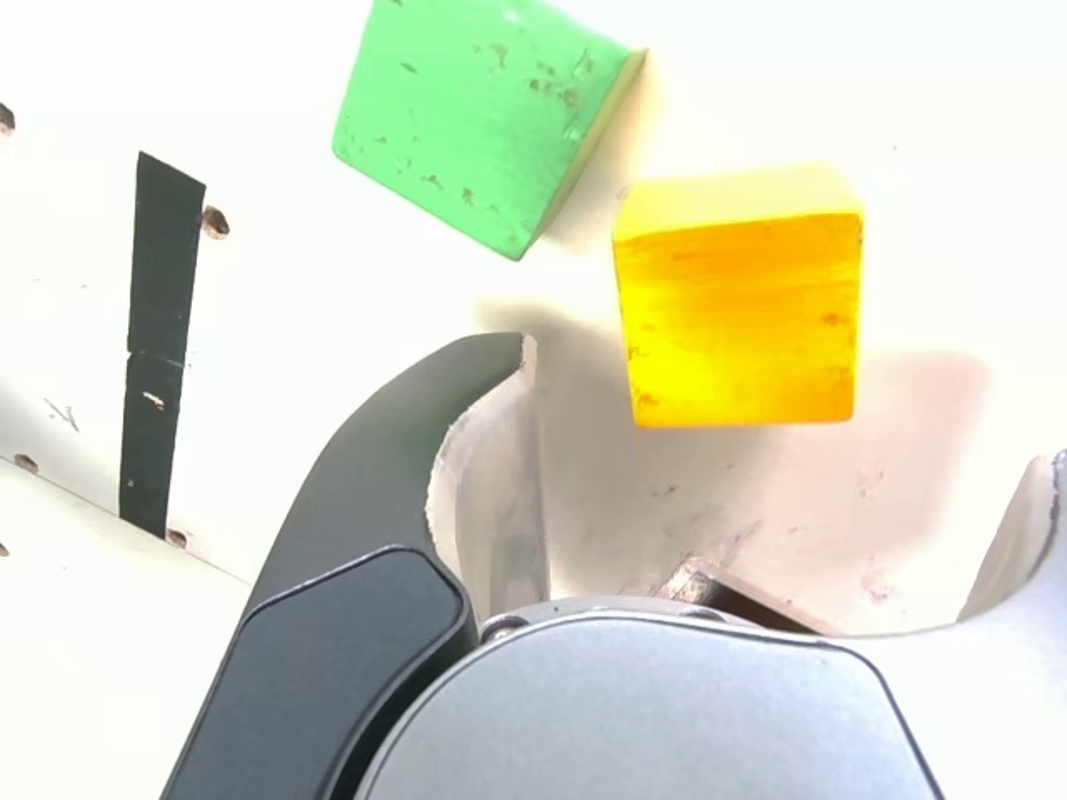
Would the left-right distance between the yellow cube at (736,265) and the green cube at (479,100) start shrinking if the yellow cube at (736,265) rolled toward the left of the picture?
yes

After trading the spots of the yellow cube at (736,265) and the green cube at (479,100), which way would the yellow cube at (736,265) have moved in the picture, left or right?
left

